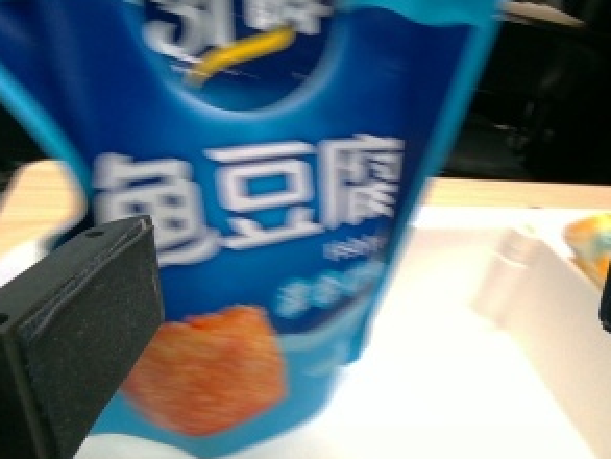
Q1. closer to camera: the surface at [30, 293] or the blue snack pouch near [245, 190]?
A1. The surface at [30, 293]

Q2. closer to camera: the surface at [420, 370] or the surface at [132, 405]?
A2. The surface at [132, 405]

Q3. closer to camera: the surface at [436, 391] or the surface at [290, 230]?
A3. The surface at [290, 230]

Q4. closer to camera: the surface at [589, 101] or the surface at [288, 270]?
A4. The surface at [288, 270]

